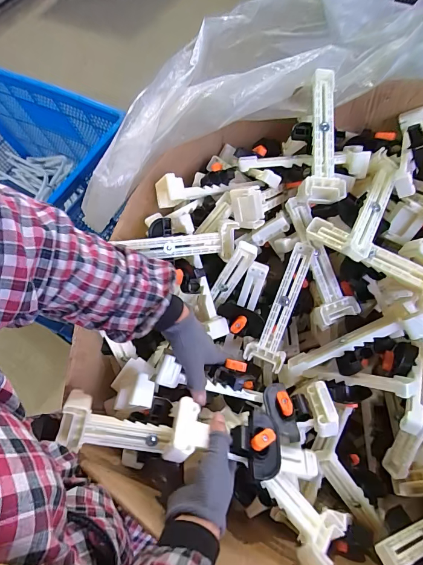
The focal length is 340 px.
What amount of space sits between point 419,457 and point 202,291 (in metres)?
0.394

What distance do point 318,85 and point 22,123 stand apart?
1434mm

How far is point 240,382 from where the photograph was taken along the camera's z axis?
457 millimetres

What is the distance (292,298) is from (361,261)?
0.113 m

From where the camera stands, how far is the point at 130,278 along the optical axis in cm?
37.7

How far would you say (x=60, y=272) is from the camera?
32.3 cm

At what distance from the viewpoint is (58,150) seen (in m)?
1.533

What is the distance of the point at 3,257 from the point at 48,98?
1195 mm

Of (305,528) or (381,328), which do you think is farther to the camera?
(381,328)

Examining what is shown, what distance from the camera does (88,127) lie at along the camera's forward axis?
46.78 inches

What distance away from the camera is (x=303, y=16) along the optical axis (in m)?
0.804

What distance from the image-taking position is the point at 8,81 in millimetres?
1234

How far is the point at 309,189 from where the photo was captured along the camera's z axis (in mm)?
505

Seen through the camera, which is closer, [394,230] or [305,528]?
[305,528]

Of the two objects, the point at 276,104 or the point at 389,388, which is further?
the point at 276,104

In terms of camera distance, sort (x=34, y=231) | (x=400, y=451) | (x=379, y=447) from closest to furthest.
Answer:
1. (x=34, y=231)
2. (x=400, y=451)
3. (x=379, y=447)

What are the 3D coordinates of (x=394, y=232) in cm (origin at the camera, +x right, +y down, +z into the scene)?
(27.9, -7.6, 51.8)

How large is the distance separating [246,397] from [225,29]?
2.631ft

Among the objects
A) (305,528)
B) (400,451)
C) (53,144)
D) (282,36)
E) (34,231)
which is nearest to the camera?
(34,231)

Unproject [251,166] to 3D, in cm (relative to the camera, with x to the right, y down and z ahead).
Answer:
(6.6, -19.4, 56.9)

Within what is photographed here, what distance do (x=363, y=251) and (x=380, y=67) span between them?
0.306m

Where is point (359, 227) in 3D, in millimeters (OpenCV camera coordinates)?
(208, -77, 477)

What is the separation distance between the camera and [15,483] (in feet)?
0.525
